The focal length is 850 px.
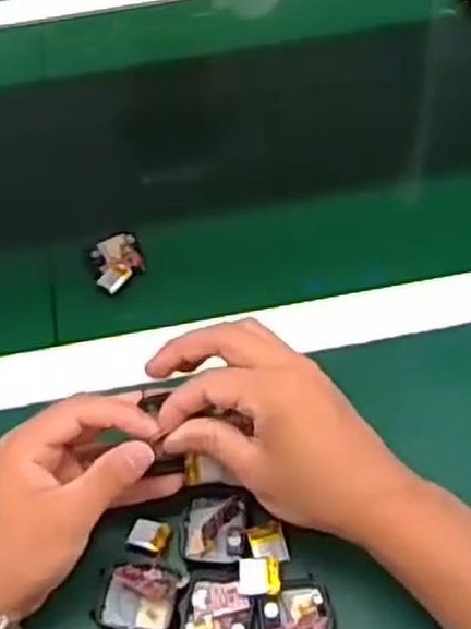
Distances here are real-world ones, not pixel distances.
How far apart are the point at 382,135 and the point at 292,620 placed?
3.236ft

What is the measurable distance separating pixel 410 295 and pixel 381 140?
30.03 inches

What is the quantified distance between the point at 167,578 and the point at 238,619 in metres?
0.043

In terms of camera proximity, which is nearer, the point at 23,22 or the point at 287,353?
the point at 287,353

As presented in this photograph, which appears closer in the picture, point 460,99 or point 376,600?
point 376,600

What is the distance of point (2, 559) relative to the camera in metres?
0.434

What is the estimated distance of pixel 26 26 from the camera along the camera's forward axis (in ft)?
2.653

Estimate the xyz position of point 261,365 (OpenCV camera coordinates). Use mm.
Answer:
(13, 25, 441)

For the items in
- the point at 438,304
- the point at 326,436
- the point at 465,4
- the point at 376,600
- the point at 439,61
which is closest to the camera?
the point at 326,436

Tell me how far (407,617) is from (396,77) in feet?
3.192

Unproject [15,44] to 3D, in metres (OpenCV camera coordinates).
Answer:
(-0.215, -0.264, 0.804)

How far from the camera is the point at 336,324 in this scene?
58.9 cm

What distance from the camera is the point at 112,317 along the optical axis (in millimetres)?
609

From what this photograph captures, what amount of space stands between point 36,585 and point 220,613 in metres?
0.098

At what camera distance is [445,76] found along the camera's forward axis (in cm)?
92.5

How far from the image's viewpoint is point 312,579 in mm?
474

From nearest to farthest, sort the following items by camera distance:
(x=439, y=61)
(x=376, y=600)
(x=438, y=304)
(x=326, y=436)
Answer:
1. (x=326, y=436)
2. (x=376, y=600)
3. (x=438, y=304)
4. (x=439, y=61)

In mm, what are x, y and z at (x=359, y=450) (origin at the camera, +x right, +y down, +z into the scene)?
(61, 66, 427)

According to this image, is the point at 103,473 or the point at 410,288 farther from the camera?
the point at 410,288

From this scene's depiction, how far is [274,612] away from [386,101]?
0.986m

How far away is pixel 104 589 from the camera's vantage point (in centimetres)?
47.7

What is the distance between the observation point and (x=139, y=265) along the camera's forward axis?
0.603m

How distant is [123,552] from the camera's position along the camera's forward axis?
48.7 centimetres
